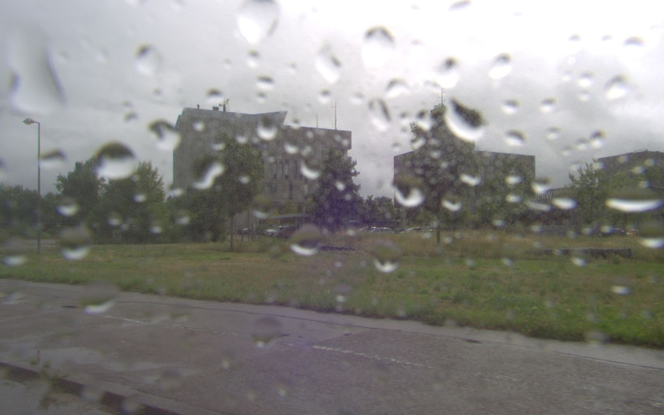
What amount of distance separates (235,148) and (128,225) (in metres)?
26.2

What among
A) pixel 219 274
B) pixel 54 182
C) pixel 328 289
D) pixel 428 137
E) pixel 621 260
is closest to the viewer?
pixel 328 289

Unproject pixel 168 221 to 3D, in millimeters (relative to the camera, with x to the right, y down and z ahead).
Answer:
(-18606, 1615, 52633)

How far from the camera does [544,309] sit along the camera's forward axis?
706 centimetres

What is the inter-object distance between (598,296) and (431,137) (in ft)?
47.0

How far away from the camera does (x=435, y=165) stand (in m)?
20.7

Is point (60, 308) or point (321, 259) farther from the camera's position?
point (321, 259)

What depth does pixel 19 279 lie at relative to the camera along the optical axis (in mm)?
12078

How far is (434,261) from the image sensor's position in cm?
1818

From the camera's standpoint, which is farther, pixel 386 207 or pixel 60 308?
pixel 386 207

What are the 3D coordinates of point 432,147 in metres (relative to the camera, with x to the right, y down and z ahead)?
(4.67, -2.68, 21.27)

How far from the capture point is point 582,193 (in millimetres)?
36284

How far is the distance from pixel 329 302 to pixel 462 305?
2249 millimetres

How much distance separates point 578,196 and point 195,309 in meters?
35.8

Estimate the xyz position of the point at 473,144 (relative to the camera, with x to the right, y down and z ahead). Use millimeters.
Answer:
(6785, -2882, 21811)

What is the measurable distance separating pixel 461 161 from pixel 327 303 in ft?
50.7

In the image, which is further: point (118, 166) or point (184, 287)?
point (118, 166)

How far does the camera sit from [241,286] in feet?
31.8

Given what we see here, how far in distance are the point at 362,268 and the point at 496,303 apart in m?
7.45

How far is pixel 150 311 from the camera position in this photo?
755 cm

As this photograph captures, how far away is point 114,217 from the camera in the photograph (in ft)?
155

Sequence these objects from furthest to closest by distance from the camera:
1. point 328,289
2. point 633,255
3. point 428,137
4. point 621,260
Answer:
point 428,137
point 633,255
point 621,260
point 328,289

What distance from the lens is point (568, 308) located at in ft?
24.5
